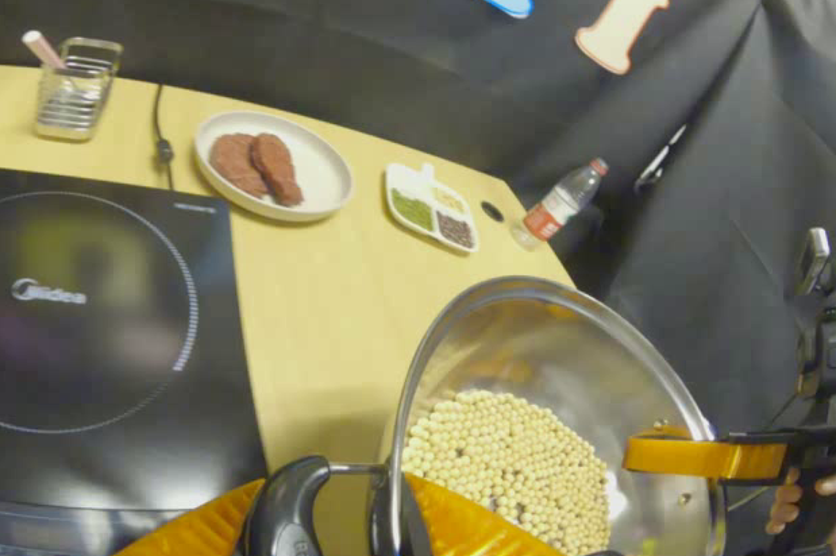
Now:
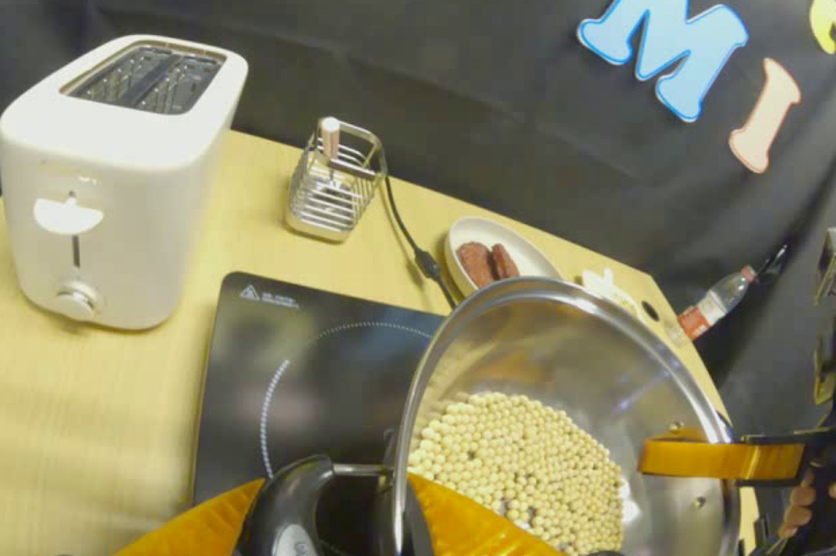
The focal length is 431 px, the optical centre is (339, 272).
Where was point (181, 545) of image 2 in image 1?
on the gripper
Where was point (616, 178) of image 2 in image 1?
[433, 77]
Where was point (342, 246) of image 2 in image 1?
[86, 144]
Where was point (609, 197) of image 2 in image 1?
[429, 98]
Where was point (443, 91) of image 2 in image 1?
[211, 2]
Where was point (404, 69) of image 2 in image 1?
out of view
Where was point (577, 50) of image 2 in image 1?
out of view
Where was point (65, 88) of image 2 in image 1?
out of view
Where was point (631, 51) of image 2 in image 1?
out of view
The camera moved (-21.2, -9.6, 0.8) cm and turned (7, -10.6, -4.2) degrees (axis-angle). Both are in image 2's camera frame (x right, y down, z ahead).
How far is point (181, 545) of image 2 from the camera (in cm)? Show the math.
In image 1: it moves with the camera, so can't triangulate
Depth ~ 8.4 cm
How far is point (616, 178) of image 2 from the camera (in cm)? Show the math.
In image 1: (433, 77)
Lens distortion: too large to triangulate
Depth ~ 71.5 cm
